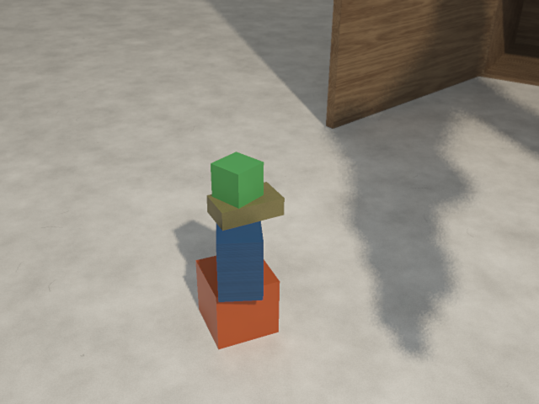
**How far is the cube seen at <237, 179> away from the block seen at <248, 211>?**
2.7 cm

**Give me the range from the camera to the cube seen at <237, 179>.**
37.7 cm

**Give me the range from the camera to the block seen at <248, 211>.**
39.2 cm

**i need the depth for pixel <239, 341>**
43.2 cm

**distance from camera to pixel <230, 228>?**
39.1 cm

